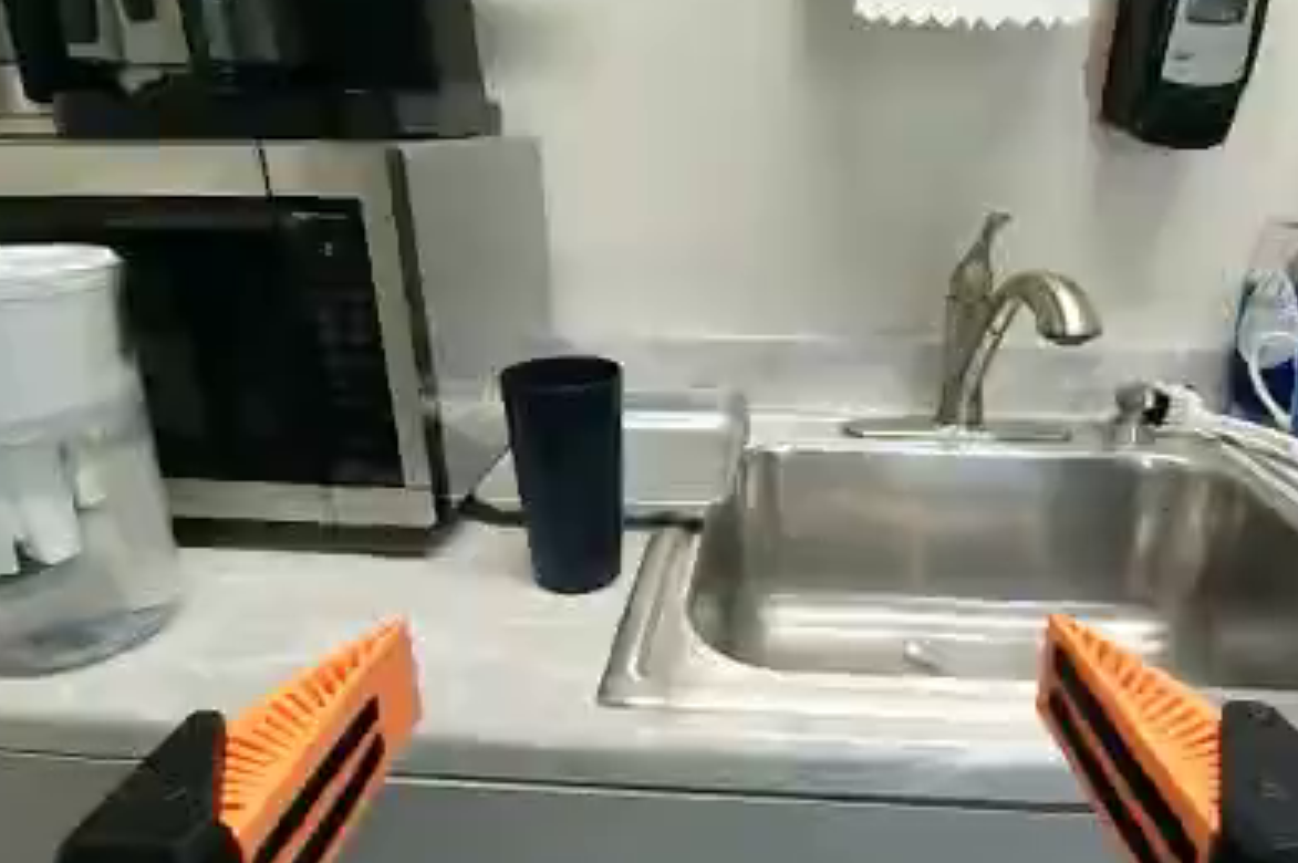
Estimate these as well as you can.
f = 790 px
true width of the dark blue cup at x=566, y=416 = 7 centimetres
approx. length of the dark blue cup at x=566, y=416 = 18 centimetres
